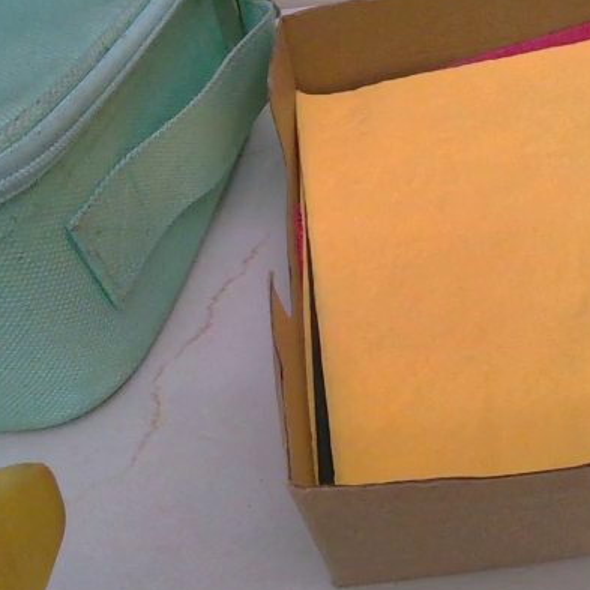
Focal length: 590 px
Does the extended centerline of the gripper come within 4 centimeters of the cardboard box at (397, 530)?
Yep.

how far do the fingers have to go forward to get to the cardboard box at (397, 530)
1.6 centimeters.

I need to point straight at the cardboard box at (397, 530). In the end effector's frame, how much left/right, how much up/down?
0.9 centimeters to the right, 2.7 centimeters down.

